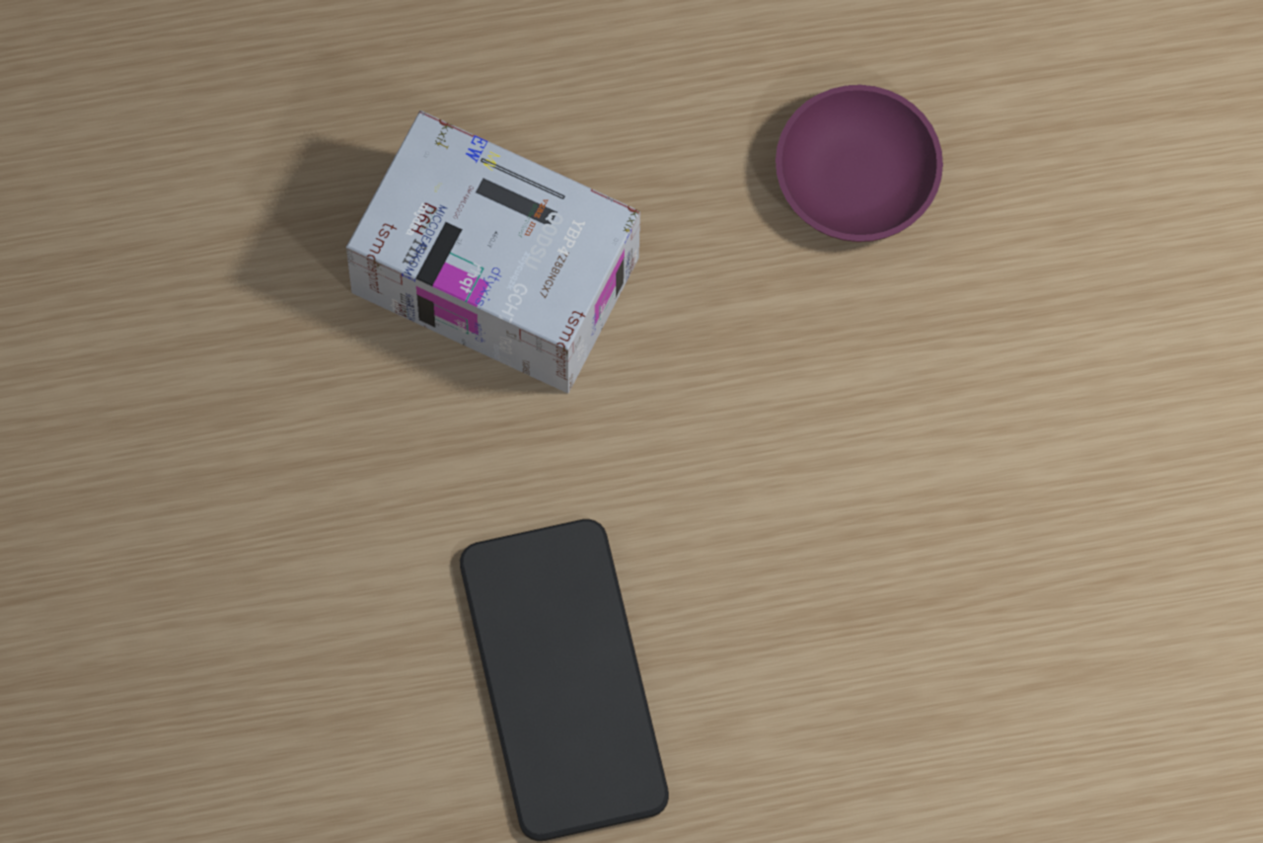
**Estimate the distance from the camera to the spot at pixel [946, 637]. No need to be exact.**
249 cm

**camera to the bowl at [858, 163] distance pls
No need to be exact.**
256 cm

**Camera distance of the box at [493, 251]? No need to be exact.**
248 cm

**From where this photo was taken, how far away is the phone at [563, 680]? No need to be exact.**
248 cm

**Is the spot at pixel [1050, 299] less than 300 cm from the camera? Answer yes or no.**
Yes

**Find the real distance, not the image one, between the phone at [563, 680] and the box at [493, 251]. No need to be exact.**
21 cm

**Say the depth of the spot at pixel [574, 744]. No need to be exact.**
247 cm

